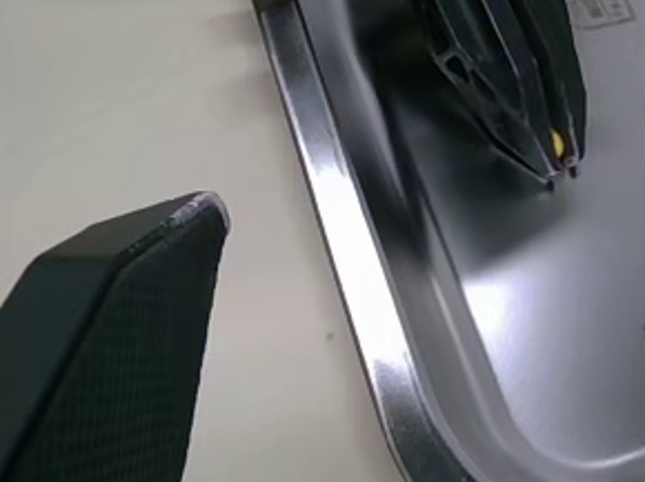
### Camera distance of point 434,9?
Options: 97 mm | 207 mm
207 mm

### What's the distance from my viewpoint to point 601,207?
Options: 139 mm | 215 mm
215 mm

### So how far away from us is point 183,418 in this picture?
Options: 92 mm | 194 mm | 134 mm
92 mm

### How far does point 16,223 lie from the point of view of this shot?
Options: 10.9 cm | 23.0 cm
23.0 cm

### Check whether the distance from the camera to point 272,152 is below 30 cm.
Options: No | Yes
Yes

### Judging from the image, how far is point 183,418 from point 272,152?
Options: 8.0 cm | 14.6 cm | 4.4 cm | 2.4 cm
14.6 cm

